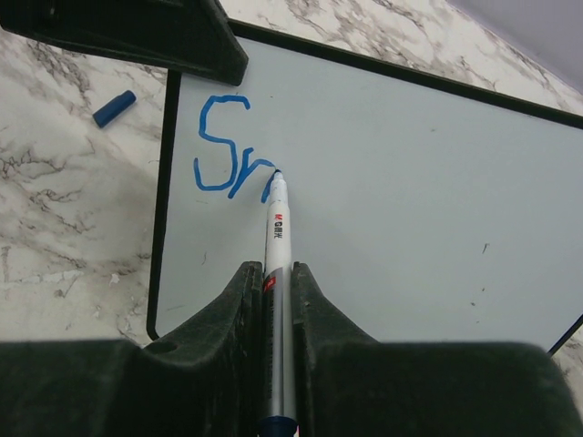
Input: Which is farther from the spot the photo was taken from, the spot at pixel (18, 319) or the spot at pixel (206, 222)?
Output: It would be the spot at pixel (18, 319).
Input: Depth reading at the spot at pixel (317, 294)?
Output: Roughly 0.109 metres.
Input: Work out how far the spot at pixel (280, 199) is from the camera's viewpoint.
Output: The camera is 0.175 metres from the spot at pixel (280, 199).
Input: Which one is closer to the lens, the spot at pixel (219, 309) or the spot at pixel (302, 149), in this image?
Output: Should be the spot at pixel (219, 309).
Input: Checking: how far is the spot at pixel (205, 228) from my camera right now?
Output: Roughly 0.215 metres from the viewpoint.
